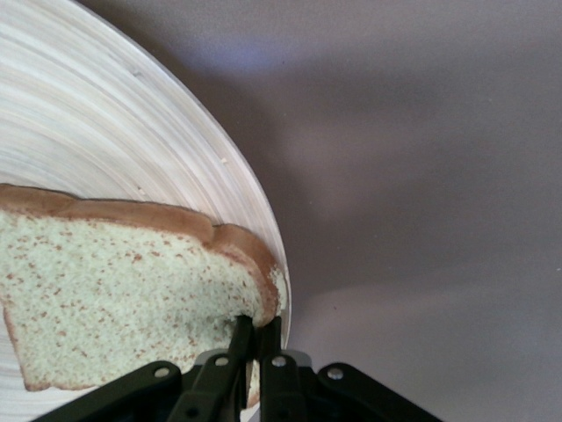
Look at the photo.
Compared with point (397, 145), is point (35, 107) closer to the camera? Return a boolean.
True
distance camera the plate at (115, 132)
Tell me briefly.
It's roughly 14.0 centimetres from the lens.
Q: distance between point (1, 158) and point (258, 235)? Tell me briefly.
Estimated: 11.9 centimetres.
